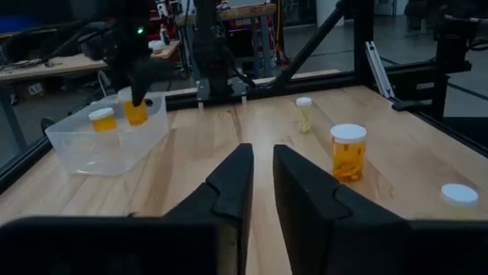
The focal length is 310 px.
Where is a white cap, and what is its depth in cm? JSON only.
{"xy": [347, 133], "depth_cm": 39.7}
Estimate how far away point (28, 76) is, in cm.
218.9
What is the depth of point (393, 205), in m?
0.356
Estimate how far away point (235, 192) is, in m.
0.070
